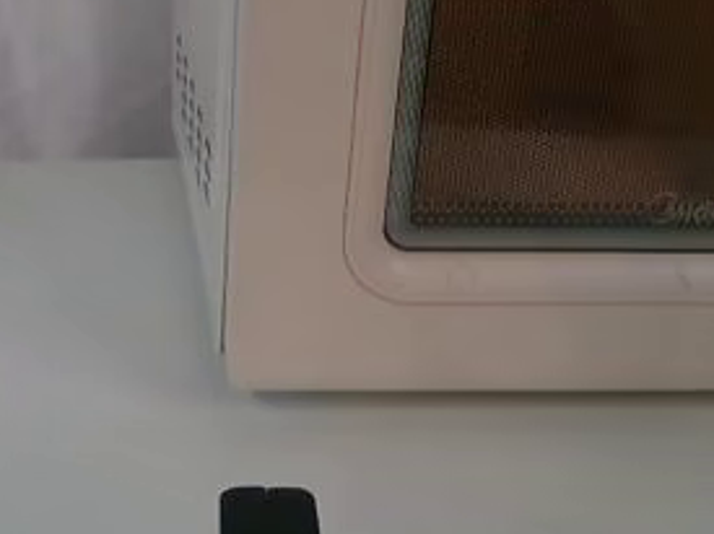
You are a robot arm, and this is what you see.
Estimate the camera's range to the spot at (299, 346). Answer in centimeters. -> 38.7 centimeters.
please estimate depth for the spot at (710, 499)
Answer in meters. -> 0.386 meters.
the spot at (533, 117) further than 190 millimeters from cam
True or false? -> True.
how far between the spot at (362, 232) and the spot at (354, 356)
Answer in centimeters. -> 5.2 centimeters.
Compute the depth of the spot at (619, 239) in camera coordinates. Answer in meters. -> 0.398 meters.
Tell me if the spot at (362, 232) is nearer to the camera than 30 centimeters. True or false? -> False.
